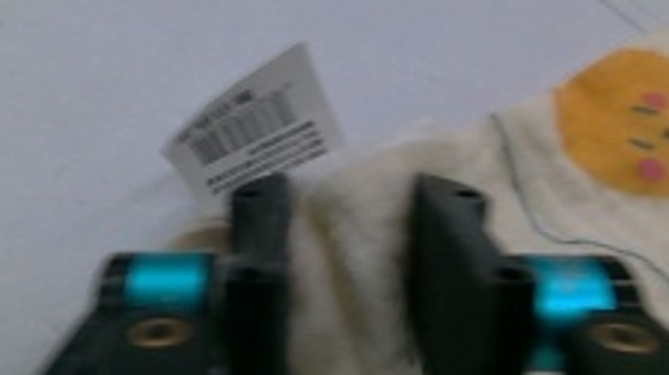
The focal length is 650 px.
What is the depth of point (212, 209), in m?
0.107
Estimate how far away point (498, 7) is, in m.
0.145
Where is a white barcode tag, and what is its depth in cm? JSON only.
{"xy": [254, 123], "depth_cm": 9.8}
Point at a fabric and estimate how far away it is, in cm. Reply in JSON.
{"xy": [358, 293], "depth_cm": 9.5}
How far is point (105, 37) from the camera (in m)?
0.142
